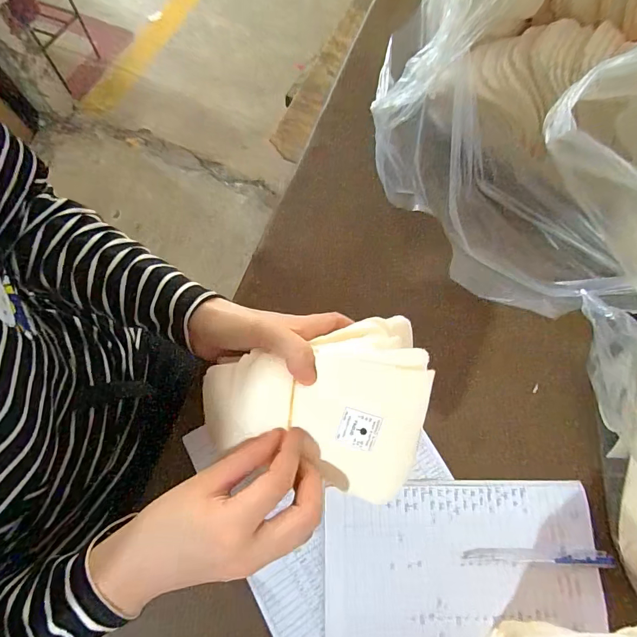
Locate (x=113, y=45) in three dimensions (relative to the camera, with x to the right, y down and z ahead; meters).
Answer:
(-0.692, -0.923, 1.310)

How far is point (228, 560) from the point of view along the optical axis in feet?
0.751

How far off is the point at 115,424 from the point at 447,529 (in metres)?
0.328

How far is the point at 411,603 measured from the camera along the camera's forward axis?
1.115ft

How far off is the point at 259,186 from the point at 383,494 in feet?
3.671

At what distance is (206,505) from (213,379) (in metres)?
0.092

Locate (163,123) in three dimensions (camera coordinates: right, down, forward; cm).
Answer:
(-50.5, -63.8, 126.7)

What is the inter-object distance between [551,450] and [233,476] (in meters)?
0.319

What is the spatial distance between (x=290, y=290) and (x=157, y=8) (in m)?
1.506

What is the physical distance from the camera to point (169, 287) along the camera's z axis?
0.320 m

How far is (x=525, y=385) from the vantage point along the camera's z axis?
1.309 ft

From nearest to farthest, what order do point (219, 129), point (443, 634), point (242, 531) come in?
point (242, 531), point (443, 634), point (219, 129)

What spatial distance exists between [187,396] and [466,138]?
39.4cm

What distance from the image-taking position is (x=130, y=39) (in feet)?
4.342

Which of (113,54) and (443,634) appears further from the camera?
(113,54)

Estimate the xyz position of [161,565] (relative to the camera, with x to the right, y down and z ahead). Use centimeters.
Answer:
(-9.3, 14.7, 23.0)

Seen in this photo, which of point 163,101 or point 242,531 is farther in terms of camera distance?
point 163,101

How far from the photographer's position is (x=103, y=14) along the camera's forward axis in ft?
4.481

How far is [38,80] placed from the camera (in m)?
1.125

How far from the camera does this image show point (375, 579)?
0.344 meters

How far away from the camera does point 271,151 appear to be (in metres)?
1.192

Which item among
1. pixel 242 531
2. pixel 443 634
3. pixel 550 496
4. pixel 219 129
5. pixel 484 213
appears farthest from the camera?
pixel 219 129

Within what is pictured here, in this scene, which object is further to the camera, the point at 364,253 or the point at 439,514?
the point at 364,253
